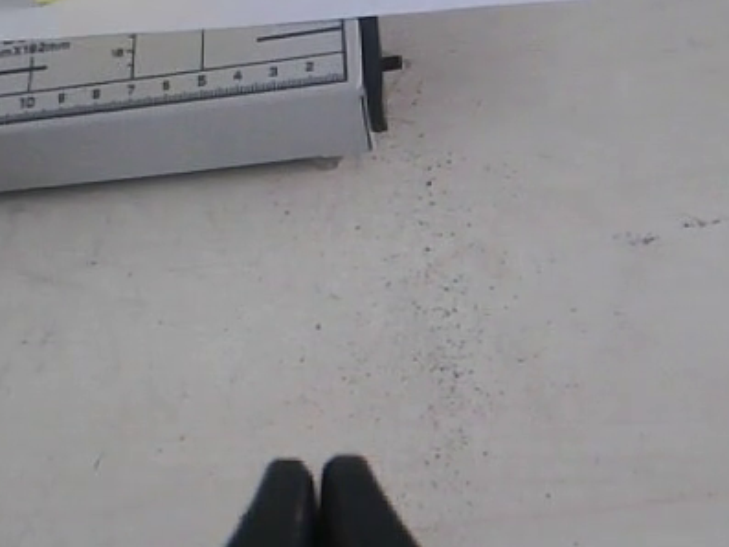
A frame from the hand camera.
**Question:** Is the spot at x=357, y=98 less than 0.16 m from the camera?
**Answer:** No.

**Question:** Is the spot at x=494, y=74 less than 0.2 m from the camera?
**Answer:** No.

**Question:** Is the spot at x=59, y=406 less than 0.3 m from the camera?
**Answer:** Yes.

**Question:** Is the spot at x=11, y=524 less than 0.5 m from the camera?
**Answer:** Yes.

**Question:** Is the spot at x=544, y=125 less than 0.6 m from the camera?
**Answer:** Yes.

